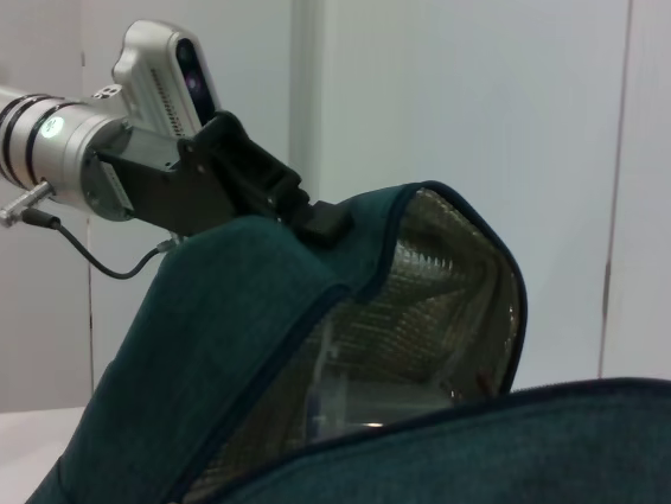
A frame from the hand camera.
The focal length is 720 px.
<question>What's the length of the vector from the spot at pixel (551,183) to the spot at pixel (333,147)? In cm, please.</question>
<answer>46.8</answer>
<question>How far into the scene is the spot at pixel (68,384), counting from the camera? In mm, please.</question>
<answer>1433</answer>
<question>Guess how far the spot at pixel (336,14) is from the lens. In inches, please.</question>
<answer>39.5</answer>
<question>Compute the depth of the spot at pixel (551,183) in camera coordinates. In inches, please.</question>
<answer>24.2</answer>
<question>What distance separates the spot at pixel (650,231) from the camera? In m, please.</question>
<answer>0.524</answer>
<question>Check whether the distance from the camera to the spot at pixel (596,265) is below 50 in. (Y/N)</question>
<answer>Y</answer>
